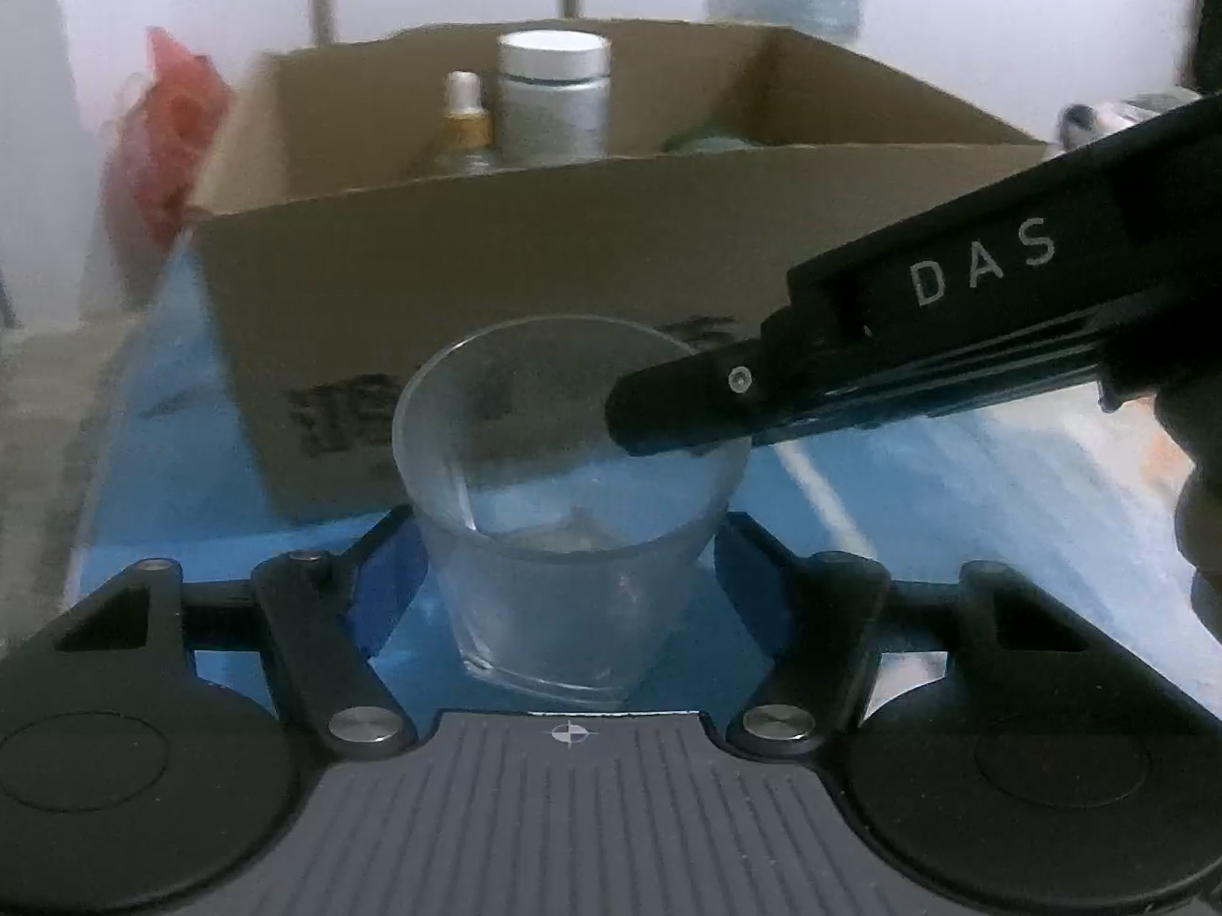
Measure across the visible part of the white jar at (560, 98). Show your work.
Real size ≈ 5.6 cm
Endpoints: (496, 98), (610, 98)
Size in pixels = 610 - 496 = 114 px
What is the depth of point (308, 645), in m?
0.074
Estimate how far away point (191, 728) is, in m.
0.055
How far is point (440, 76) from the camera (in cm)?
34.0
